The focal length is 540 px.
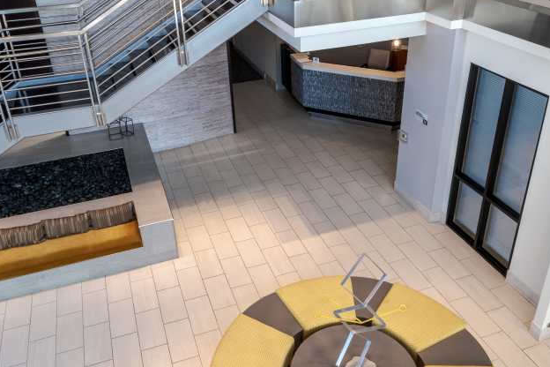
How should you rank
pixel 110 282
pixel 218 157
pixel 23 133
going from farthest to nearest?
1. pixel 218 157
2. pixel 110 282
3. pixel 23 133

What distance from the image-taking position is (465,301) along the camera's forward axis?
17.5ft

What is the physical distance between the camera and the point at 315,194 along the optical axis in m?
7.05

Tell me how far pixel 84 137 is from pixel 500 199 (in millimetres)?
5528

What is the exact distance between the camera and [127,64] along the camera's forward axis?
523 centimetres

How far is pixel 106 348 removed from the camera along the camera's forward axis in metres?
4.96

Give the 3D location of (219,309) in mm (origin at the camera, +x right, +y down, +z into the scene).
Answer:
(-542, 1230, 5325)

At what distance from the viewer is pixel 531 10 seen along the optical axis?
4.36m

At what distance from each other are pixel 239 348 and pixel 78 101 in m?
2.71

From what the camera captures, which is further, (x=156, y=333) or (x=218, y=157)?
(x=218, y=157)

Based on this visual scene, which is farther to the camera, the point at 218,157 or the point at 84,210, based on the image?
the point at 218,157

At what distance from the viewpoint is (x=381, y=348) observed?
4.11m

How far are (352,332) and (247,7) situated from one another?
3.18 meters

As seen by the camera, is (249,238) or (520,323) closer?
(520,323)

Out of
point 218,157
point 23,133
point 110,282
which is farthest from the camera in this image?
point 218,157

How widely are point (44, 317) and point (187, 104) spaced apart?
383 centimetres

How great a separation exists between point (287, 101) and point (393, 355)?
645 cm

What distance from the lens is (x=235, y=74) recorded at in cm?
1133

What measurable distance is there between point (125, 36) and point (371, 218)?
144 inches

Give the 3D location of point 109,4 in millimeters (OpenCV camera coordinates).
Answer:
(-2052, -2221, 6558)

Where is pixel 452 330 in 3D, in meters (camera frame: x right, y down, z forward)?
(1.39, 1.14, 4.25)

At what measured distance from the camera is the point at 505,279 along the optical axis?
558 centimetres

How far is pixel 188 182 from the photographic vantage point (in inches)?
293
